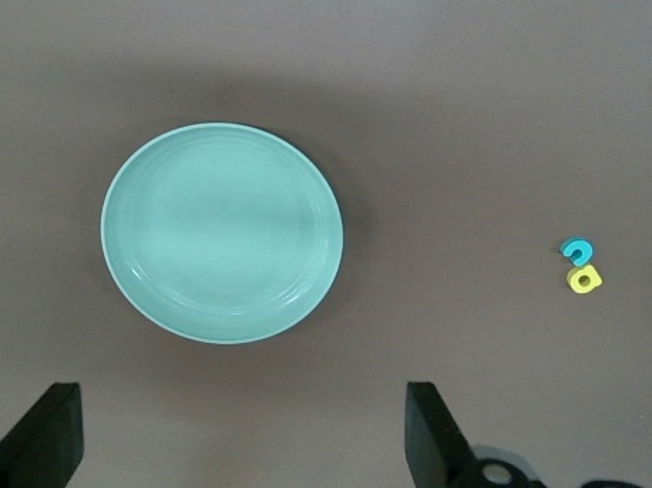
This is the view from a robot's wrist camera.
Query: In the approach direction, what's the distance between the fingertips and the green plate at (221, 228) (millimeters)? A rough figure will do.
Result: 306
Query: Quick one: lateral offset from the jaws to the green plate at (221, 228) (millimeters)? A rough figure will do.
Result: left: 40
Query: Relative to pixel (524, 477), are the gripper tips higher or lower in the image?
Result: higher
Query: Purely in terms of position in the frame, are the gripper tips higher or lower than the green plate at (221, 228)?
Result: lower
